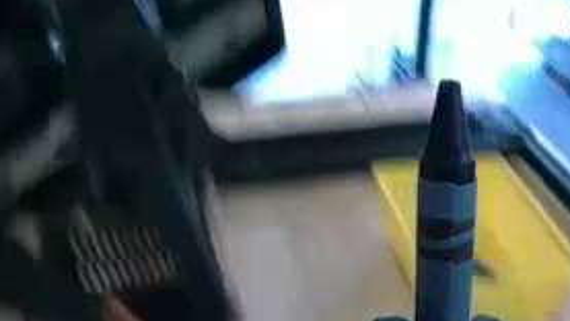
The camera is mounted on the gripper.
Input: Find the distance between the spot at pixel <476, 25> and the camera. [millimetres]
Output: Roughly 3500 millimetres.
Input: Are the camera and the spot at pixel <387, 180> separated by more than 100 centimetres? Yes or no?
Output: No
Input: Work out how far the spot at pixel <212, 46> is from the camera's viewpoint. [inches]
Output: Its depth is about 8.7 inches.
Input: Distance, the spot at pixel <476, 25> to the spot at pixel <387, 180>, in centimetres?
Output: Best guess: 319.5 centimetres.
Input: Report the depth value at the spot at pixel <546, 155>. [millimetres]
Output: It's about 627 millimetres away.
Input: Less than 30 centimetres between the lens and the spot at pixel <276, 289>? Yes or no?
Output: No
